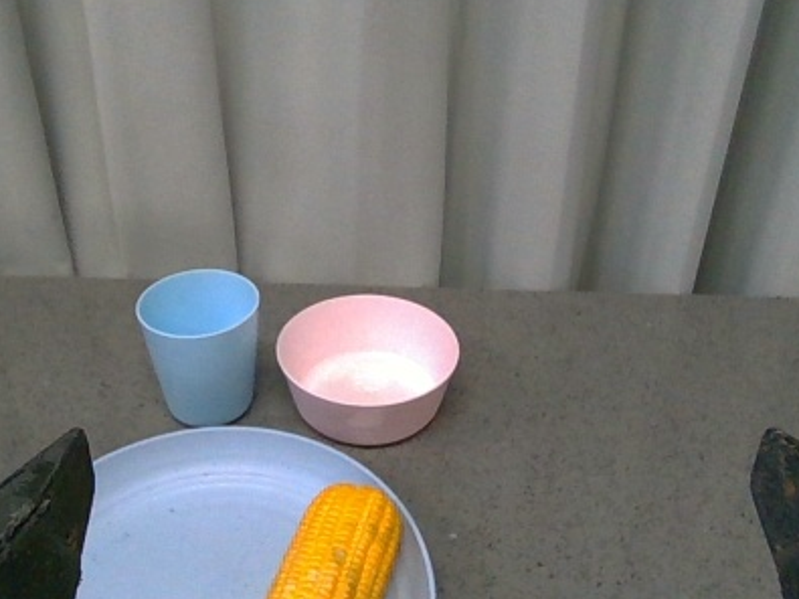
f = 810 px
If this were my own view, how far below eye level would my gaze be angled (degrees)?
33°

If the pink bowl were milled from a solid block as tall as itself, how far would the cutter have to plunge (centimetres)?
4.2 cm

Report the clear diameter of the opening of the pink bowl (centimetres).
11.2 cm

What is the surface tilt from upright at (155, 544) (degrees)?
89°

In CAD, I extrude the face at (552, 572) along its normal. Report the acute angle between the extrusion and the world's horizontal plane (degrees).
90°

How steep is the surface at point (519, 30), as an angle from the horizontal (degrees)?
87°

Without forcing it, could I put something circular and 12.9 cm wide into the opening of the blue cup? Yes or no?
no

